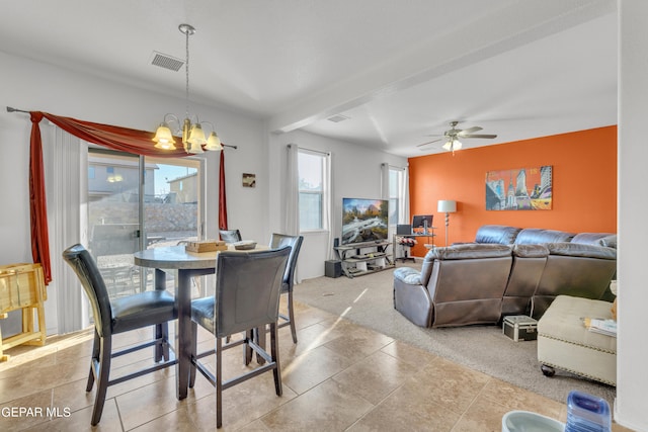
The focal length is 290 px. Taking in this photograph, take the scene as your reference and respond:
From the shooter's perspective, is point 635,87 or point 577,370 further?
point 577,370

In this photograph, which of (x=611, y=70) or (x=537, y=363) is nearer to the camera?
(x=537, y=363)

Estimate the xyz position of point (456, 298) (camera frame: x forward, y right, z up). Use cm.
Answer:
(295, 133, -84)

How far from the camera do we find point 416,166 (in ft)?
24.4

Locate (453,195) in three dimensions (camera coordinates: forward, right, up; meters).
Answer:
(6.75, 2.98, 0.47)

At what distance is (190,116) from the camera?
3785 millimetres

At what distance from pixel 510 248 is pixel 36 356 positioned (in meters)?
4.38

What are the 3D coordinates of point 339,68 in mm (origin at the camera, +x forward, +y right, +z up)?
(2988, 160, 1510)

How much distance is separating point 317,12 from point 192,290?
3.67m

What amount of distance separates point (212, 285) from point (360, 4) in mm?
3578

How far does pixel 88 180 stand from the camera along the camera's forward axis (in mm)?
3166

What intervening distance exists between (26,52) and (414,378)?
434cm

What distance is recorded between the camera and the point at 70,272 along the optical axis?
2.98m

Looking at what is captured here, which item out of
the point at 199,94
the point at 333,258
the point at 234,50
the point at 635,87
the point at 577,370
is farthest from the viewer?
the point at 333,258

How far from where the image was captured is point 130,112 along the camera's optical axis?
10.9ft

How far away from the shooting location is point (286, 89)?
350cm

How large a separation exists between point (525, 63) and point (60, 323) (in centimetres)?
527

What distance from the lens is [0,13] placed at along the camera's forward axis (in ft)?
7.09

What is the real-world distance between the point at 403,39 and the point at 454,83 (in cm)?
111

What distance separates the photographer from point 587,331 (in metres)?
2.03

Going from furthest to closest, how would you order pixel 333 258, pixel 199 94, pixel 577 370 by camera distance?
pixel 333 258
pixel 199 94
pixel 577 370

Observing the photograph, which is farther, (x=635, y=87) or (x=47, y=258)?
(x=47, y=258)

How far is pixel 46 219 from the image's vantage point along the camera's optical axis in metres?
2.79
